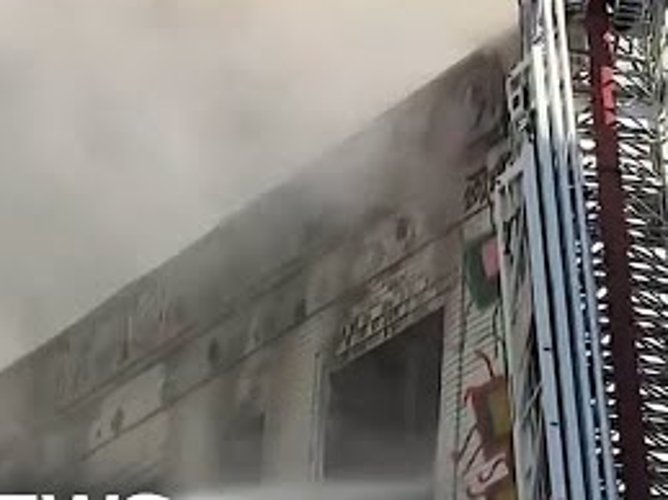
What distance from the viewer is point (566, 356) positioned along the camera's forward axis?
2001 cm

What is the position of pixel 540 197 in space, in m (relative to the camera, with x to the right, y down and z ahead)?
(0.96, -0.25, 20.41)

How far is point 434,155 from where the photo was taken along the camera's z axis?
23677 mm

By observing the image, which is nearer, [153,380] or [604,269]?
[604,269]

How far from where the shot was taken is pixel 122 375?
2500 cm

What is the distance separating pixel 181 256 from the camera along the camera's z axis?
24871 mm

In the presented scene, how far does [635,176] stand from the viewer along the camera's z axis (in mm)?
21103

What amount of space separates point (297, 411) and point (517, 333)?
139 inches

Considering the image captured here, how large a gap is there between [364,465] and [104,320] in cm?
217

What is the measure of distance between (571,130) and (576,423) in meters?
1.56

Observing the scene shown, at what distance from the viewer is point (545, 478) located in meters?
20.1

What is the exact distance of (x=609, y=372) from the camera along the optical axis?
2038cm

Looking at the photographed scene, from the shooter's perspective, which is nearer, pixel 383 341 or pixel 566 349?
pixel 566 349

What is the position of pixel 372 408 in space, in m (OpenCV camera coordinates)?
(0.21, 0.86, 23.84)

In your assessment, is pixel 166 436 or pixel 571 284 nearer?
pixel 571 284

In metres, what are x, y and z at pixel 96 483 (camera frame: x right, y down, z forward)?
(-1.30, 1.28, 24.25)

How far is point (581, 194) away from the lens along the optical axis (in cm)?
2055

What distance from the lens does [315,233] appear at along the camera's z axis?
24.3 metres

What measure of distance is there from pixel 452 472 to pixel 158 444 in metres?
2.43

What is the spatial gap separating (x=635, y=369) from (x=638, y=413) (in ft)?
0.82

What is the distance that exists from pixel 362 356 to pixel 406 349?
32 centimetres
